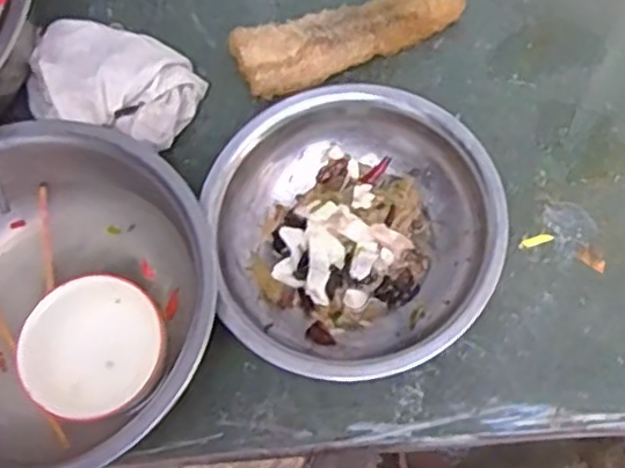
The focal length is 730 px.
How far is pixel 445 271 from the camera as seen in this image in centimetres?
68.8

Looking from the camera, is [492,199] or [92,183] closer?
[492,199]

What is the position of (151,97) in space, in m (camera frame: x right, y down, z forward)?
(-0.154, -0.133, 0.761)

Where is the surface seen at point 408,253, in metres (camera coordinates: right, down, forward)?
(0.095, 0.019, 0.705)

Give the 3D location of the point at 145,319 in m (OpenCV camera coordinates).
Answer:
(-0.148, 0.078, 0.693)

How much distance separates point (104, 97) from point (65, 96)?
3.5cm

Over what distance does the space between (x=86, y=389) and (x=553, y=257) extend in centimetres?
45.3

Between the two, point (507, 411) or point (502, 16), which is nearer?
point (507, 411)

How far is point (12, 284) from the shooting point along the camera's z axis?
2.537 ft

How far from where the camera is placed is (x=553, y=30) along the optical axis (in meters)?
0.768

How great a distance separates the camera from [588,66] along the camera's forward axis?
74.7cm

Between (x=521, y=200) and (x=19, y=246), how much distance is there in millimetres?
495

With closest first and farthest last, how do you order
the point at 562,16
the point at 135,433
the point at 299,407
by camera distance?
the point at 135,433, the point at 299,407, the point at 562,16

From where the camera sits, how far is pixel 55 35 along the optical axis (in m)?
0.811

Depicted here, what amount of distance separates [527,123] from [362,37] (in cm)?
19.0

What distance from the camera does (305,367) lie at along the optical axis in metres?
0.650

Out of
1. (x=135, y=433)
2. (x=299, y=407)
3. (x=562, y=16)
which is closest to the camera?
(x=135, y=433)

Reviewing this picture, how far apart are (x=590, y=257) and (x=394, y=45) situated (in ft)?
0.977

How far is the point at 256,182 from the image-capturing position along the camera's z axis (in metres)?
0.720

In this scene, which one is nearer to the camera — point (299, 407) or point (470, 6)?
point (299, 407)

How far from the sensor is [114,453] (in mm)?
607

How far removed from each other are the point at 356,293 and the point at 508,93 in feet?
0.881

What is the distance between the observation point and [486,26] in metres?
0.780
